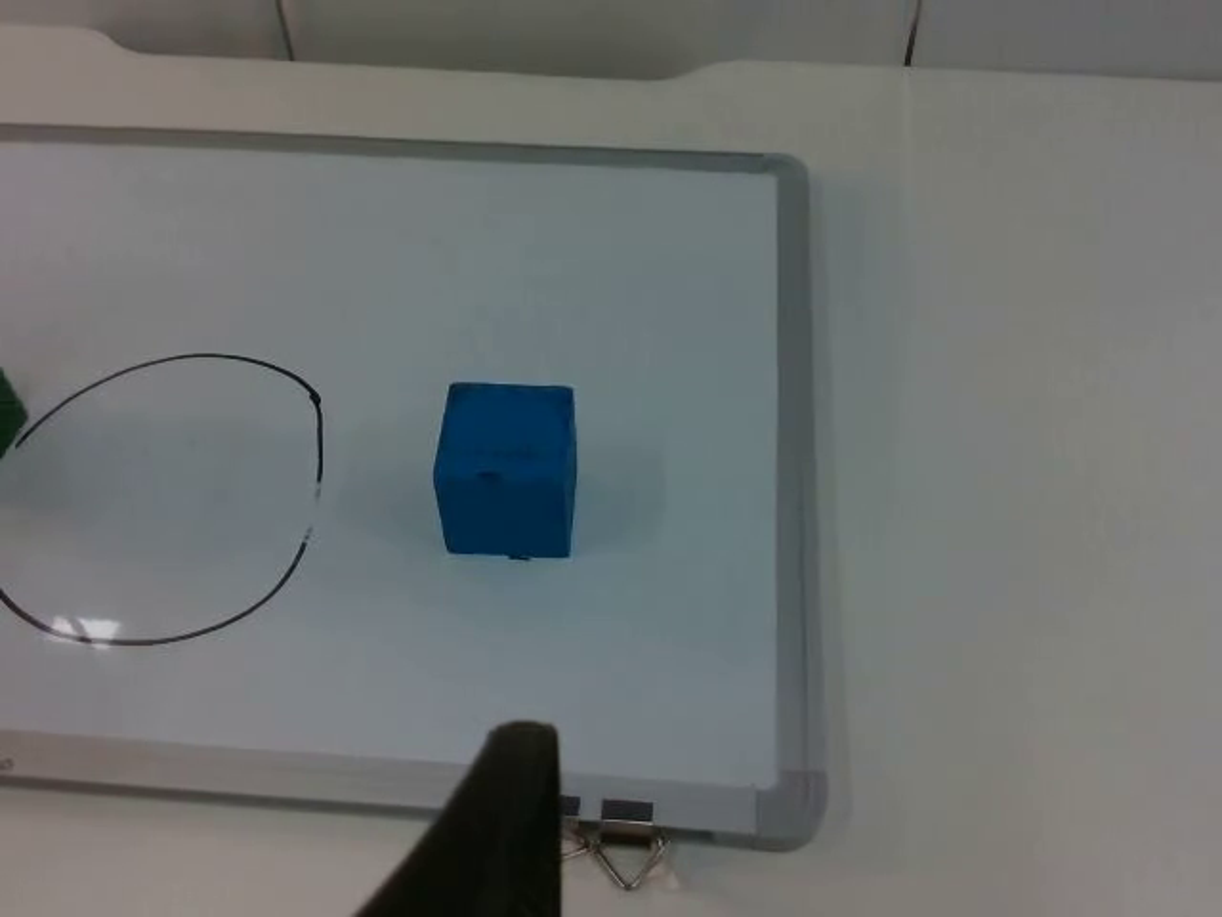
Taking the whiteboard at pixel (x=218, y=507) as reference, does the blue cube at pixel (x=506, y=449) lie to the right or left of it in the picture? Right.
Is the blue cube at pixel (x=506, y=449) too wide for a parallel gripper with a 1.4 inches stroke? Yes.
